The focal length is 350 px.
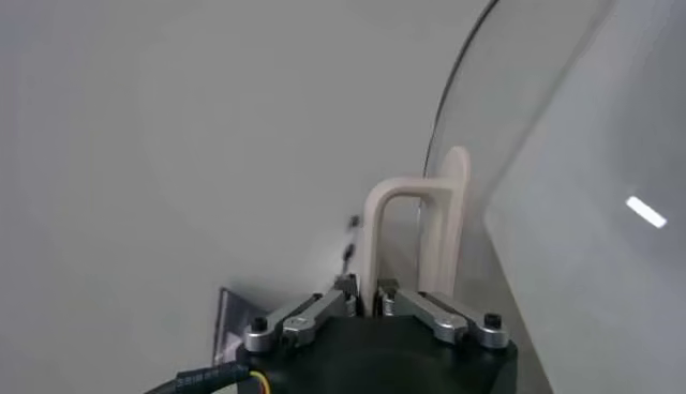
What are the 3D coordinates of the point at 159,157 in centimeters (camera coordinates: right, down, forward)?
(-32.9, -8.0, 62.9)

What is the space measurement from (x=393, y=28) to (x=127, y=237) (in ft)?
2.197

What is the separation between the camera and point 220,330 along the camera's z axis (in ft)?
2.854

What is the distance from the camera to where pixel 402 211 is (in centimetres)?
67.8

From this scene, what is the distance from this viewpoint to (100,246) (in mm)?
762

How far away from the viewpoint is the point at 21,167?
65.3 centimetres

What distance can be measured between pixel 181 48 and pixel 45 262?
63.8 cm

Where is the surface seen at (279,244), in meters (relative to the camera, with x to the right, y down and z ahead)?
(-0.135, 0.088, 0.746)

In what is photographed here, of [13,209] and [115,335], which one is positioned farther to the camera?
[115,335]

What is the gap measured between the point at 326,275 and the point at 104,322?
0.614 metres

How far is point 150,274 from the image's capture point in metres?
0.809

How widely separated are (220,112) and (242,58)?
100mm

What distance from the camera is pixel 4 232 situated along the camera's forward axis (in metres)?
0.750

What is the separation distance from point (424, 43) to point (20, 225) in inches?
34.35

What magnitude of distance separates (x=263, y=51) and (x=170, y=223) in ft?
1.343

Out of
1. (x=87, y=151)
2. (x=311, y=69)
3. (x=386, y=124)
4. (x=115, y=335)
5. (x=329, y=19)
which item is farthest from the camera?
(x=115, y=335)

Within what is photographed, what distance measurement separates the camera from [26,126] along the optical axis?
0.602 meters

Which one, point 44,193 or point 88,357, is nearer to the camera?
point 44,193

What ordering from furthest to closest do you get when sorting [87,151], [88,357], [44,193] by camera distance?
[88,357]
[44,193]
[87,151]

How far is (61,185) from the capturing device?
2.218 feet

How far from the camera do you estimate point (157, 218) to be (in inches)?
28.19

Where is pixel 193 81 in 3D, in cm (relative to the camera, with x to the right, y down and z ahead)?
(-23.1, -18.7, 54.3)

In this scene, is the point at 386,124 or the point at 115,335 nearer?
the point at 386,124
